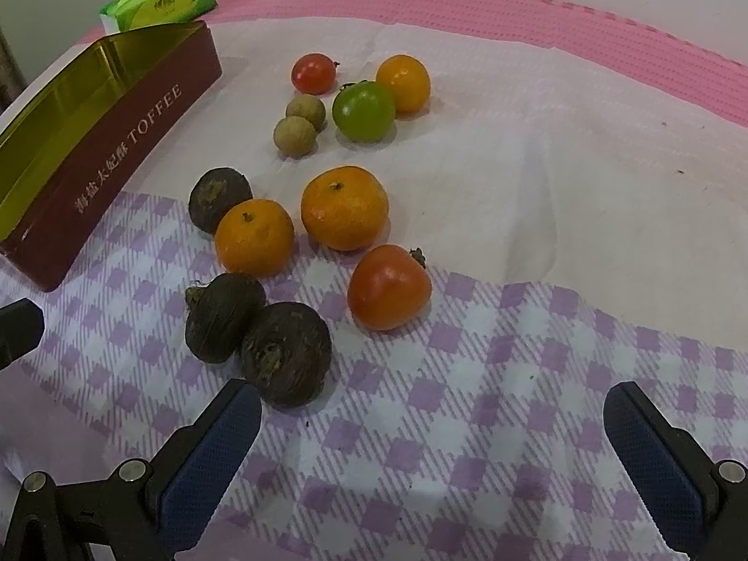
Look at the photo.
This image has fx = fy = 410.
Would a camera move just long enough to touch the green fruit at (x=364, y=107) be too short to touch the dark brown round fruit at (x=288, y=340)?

No

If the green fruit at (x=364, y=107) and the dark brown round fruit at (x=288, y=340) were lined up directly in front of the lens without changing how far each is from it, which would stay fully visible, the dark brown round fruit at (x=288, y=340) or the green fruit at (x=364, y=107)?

The dark brown round fruit

